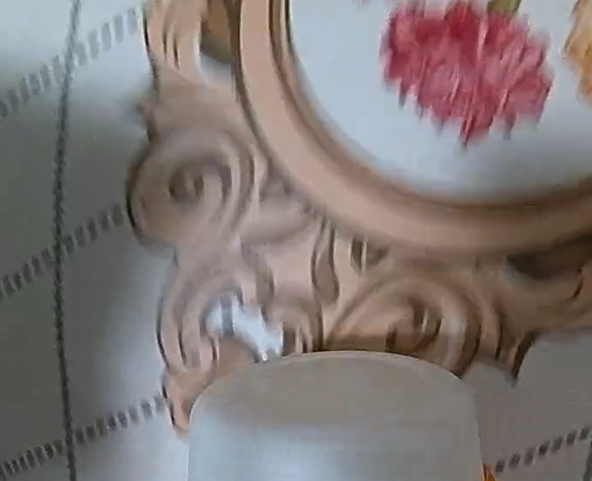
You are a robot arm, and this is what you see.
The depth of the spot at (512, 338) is 151 mm.
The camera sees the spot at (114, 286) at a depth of 169 mm.
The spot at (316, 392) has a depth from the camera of 105 mm.
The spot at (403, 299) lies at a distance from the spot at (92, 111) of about 123 mm.
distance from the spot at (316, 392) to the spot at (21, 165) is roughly 142 mm
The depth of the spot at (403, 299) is 156 mm.
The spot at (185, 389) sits 162 mm from the camera.
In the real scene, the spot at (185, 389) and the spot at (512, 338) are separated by 103 mm, point to point.
